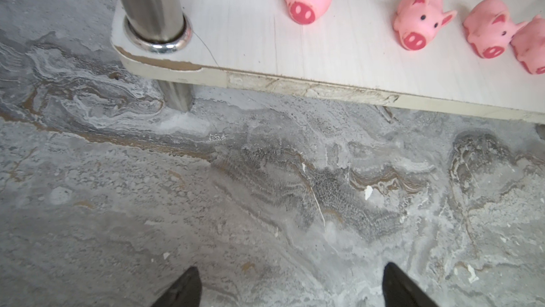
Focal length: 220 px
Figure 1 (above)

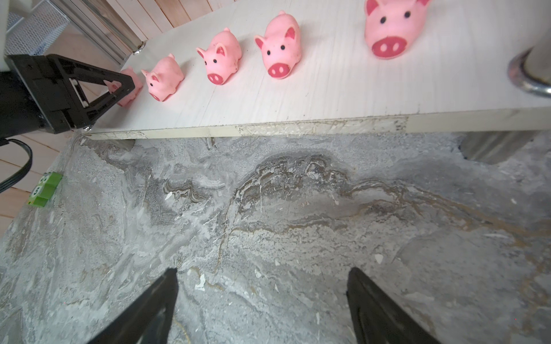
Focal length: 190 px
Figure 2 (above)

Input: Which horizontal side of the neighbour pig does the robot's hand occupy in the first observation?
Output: left
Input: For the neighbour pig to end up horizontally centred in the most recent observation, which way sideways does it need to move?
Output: right
